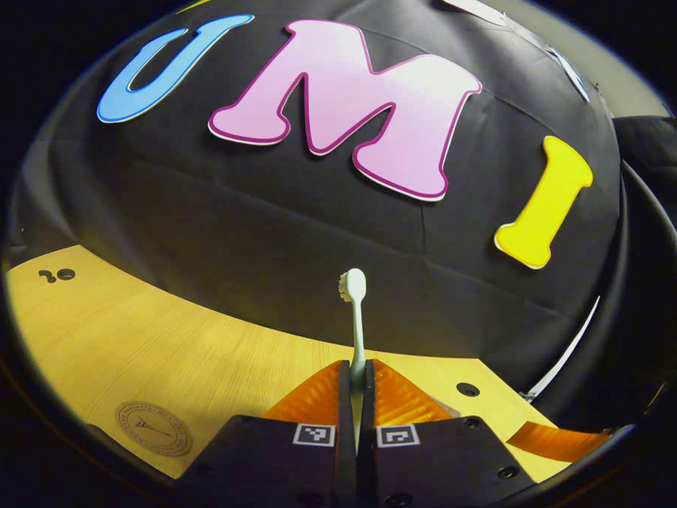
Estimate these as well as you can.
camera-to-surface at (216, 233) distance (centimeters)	33.6
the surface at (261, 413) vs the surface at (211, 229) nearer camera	surface at (261, 413)
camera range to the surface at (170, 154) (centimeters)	27.1
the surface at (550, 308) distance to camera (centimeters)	40.0
